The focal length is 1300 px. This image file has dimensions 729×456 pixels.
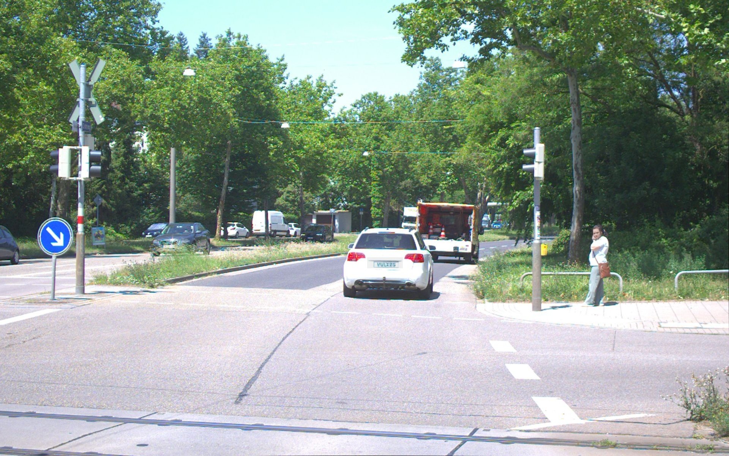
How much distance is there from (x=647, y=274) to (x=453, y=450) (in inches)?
801

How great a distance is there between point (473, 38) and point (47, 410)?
27926mm

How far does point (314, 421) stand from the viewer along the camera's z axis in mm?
10031

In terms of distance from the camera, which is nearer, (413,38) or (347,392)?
(347,392)

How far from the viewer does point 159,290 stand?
87.1 feet

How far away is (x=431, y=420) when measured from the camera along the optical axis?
10.2m

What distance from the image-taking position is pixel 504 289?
26.1 metres

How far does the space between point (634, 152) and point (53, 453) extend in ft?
113

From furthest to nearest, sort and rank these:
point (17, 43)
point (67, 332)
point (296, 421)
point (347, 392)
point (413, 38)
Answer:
point (17, 43)
point (413, 38)
point (67, 332)
point (347, 392)
point (296, 421)

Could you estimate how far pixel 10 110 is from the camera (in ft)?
186

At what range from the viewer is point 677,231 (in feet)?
126

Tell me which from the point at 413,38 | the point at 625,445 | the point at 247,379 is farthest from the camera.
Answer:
the point at 413,38

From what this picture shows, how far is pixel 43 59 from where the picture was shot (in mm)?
53089

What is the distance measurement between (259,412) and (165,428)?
1134 mm

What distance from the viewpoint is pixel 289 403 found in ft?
35.4

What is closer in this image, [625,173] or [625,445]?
[625,445]

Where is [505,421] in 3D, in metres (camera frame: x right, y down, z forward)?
(1.10, 1.52, 10.02)

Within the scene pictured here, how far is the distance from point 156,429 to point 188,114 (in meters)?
57.6

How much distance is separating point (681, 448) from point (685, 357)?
670cm

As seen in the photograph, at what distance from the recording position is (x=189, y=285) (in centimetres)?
2815

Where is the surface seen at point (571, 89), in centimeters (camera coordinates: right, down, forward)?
(721, -456, 4477)

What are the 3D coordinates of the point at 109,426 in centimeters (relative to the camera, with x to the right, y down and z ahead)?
(-187, 149, 961)

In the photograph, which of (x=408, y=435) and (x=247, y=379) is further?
(x=247, y=379)
